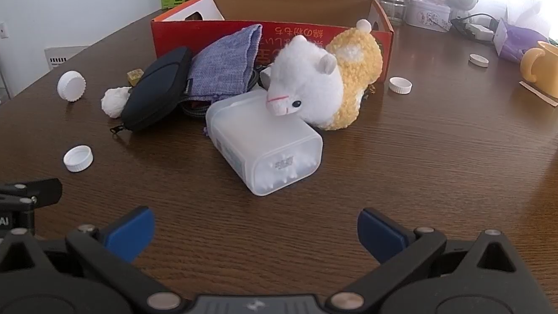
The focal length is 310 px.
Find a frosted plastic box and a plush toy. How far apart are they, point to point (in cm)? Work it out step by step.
Frosted plastic box: at (271, 151), depth ≈ 22.8 cm
Plush toy: at (315, 83), depth ≈ 23.4 cm
Gap in the image plane ≈ 6.2 cm
Depth gap = 23.4 - 22.8 = 0.6 cm
Distance = √(gap in the image plane² + depth gap²) = √(6.2² + 0.6²) = 6.2 cm
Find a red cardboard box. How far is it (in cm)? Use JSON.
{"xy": [189, 22], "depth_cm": 39.4}
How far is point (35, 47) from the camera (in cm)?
122.2
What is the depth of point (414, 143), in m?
0.288
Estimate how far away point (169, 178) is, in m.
0.264
